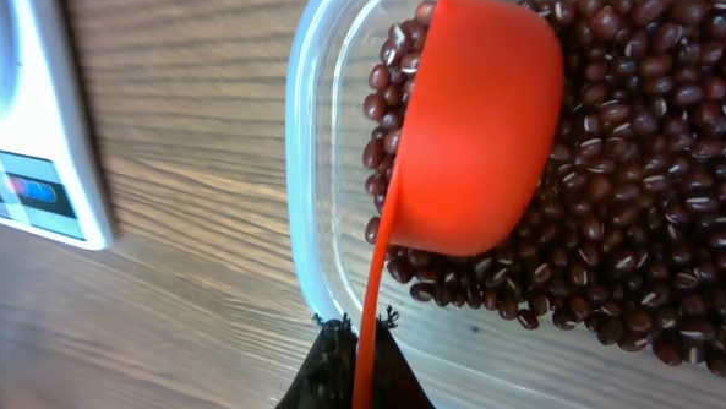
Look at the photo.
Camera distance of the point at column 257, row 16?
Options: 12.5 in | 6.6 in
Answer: 6.6 in
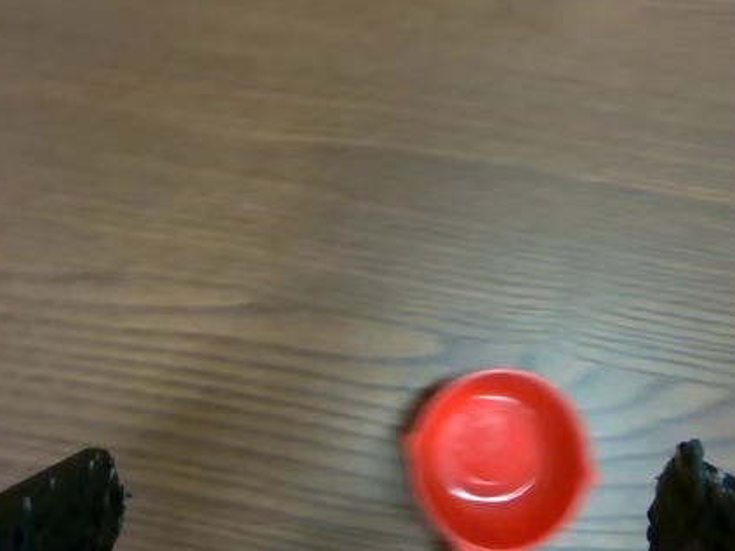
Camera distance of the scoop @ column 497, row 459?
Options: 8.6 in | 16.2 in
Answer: 8.6 in
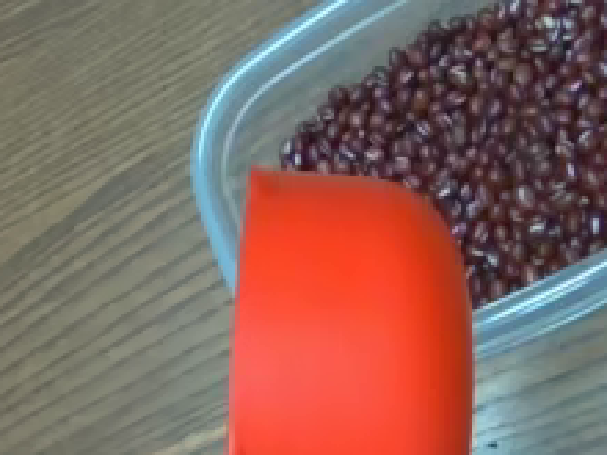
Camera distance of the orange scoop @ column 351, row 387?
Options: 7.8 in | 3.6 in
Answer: 3.6 in
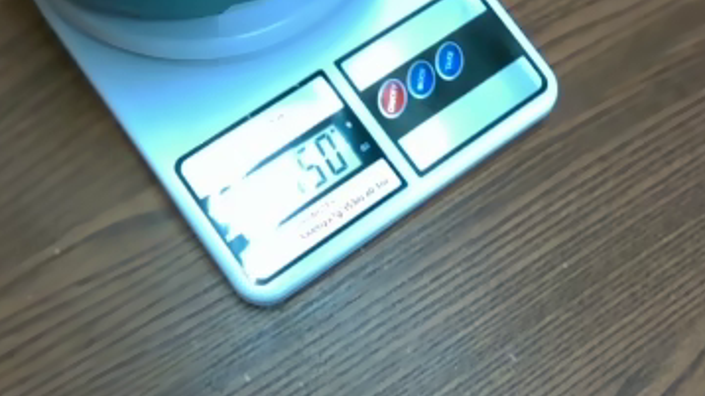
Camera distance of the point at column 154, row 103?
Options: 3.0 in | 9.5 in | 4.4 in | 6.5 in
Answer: 9.5 in
